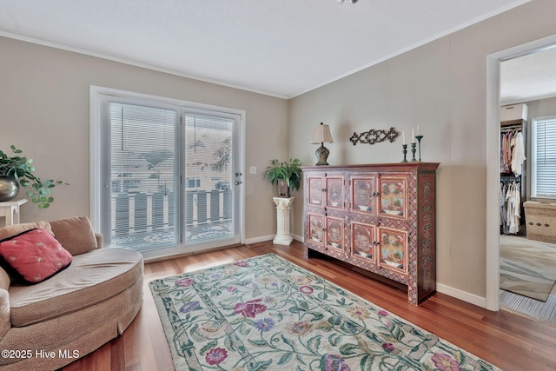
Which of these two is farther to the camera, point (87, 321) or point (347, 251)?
point (347, 251)

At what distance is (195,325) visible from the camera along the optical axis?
182 centimetres

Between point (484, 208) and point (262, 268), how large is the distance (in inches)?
91.0

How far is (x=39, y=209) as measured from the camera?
2.51 meters

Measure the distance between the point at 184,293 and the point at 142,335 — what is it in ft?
1.93

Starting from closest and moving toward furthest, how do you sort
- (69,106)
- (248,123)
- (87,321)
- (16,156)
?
(87,321), (16,156), (69,106), (248,123)

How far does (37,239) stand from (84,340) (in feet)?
2.89

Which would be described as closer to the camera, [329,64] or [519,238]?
[329,64]

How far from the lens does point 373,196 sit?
96.6 inches

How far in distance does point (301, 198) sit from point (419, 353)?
9.13ft

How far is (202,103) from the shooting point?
137 inches

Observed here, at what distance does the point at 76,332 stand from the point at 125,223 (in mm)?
1717

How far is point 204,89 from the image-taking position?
3502 millimetres

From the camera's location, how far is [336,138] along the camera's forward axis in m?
3.50

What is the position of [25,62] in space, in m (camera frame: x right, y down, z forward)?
(-2.60, -1.26, 2.44)

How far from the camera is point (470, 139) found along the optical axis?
84.9 inches

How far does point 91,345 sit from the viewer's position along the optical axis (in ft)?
5.08

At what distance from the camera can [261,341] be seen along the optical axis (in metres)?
1.64

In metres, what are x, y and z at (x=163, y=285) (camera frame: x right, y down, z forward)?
(-1.19, 1.04, 2.47)

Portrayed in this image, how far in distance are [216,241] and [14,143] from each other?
252cm

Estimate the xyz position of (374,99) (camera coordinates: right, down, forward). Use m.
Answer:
(1.20, -1.07, 2.95)

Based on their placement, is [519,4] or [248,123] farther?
[248,123]

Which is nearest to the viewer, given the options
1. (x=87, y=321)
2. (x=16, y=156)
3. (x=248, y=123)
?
(x=87, y=321)
